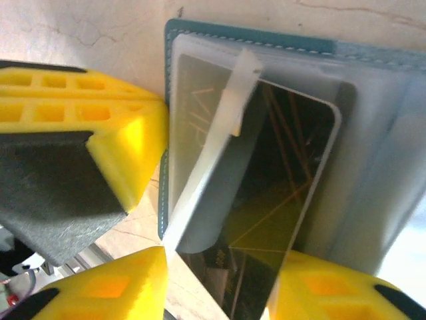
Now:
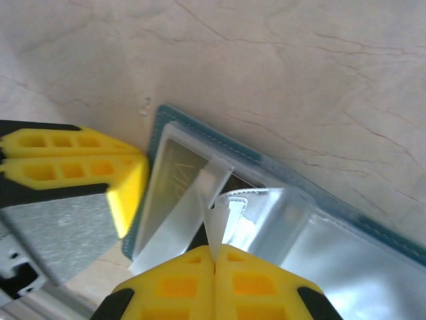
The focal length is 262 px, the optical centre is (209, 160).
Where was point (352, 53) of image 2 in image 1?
out of view
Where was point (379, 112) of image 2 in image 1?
out of view
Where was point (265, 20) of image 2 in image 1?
out of view
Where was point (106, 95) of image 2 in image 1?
[130, 19]
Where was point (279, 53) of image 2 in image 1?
out of view
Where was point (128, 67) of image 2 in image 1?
out of view
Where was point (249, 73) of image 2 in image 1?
out of view
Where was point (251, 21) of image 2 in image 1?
out of view
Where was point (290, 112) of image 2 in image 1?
out of view
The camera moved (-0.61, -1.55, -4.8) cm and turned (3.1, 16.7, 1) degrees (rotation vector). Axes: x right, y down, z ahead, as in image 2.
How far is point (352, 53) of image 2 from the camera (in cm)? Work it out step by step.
Same point in image 1: out of view, so can't triangulate
Estimated depth ~ 9.8 cm
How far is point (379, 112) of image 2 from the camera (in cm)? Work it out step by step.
Same point in image 1: out of view, so can't triangulate
Estimated depth ~ 10.0 cm
